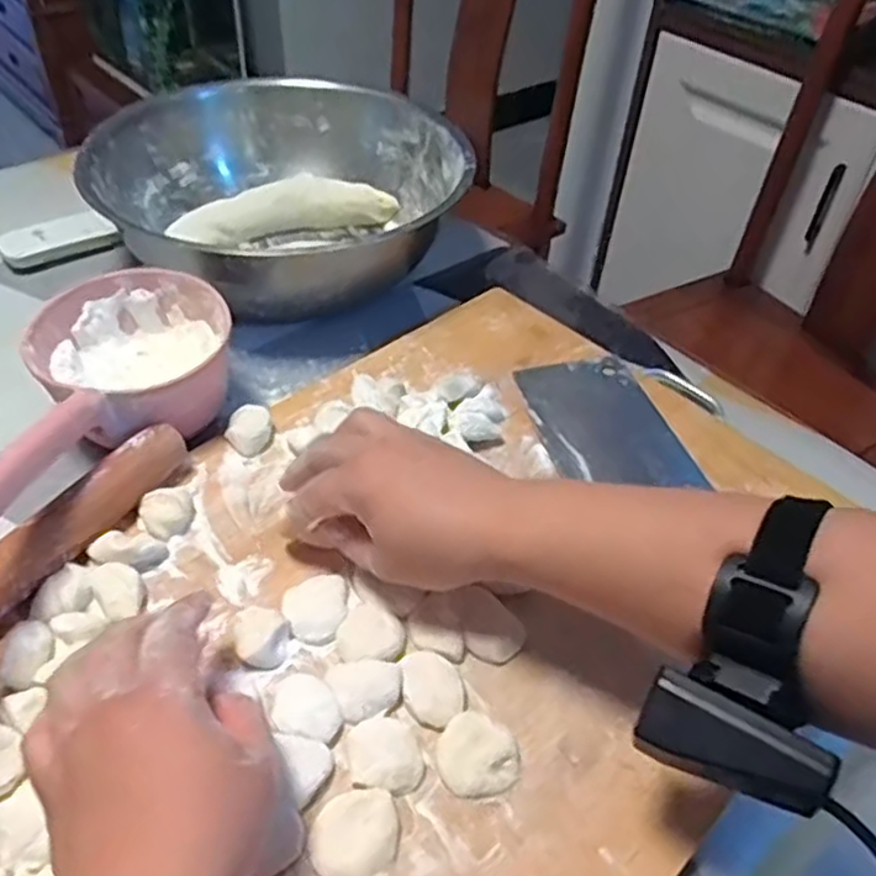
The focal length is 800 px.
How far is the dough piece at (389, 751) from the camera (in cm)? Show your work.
Opposite edges: (345, 755), (422, 755)
Physical span ≈ 3.5 cm
Span in the image = 422 − 345 = 77 px
Depth = focal length × physical span ÷ span in the image = 800 × 3.5 ÷ 77 = 36.4 cm
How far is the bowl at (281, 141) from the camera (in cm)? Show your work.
Opposite edges: (72, 170), (476, 170)
Physical span ≈ 34.7 cm
Span in the image = 476 − 72 = 404 px
Depth = focal length × physical span ÷ span in the image = 800 × 34.7 ÷ 404 = 68.7 cm
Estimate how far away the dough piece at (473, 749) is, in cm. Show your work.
Opposite edges: (474, 711), (474, 799)
Physical span ≈ 4.1 cm
Span in the image = 799 − 711 = 88 px
Depth = focal length × physical span ÷ span in the image = 800 × 4.1 ÷ 88 = 37.3 cm
